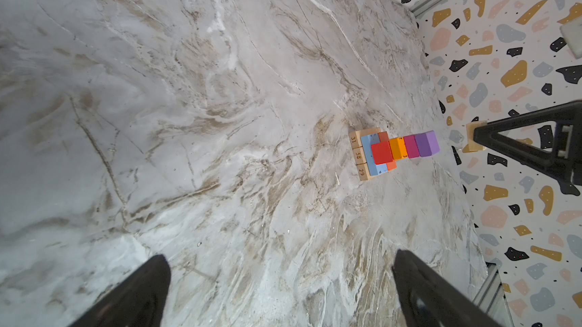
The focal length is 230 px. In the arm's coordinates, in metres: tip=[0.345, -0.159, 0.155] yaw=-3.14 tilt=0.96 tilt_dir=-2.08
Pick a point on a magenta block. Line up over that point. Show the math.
Magenta block: at (410, 140)
Spot straight below the gripper: (187, 243)
Offset right in the image ≈ 0.264 m
Offset up in the image ≈ 0.117 m
Image right, in the arm's axes = (cos(yaw), sin(yaw)) = (cos(-3.14), sin(-3.14)) = (-1.000, -0.002)
Image up, in the arm's axes = (-sin(yaw), cos(yaw)) = (0.002, -1.000)
Move = offset right × image right + offset up × image up = 0.264 × (-1.000, -0.002) + 0.117 × (0.002, -1.000) = (-0.264, -0.118) m
New position = tip + move = (0.345, -0.159) + (-0.264, -0.118) = (0.081, -0.277) m
Distance to move = √((-0.264)² + (-0.118)²) = 0.289 m
Lined up to begin with (within 0.02 m)? 0.289 ≥ 0.02, so no
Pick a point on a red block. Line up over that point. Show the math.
Red block: at (382, 155)
Spot straight below the gripper: (187, 243)
Offset right in the image ≈ 0.254 m
Offset up in the image ≈ 0.102 m
Image right, in the arm's axes = (cos(yaw), sin(yaw)) = (cos(-3.14), sin(-3.14)) = (-1.000, -0.002)
Image up, in the arm's axes = (-sin(yaw), cos(yaw)) = (0.002, -1.000)
Move = offset right × image right + offset up × image up = 0.254 × (-1.000, -0.002) + 0.102 × (0.002, -1.000) = (-0.254, -0.103) m
New position = tip + move = (0.345, -0.159) + (-0.254, -0.103) = (0.091, -0.262) m
Distance to move = √((-0.254)² + (-0.103)²) = 0.274 m
Lined up to begin with (within 0.02 m)? 0.274 ≥ 0.02, so no
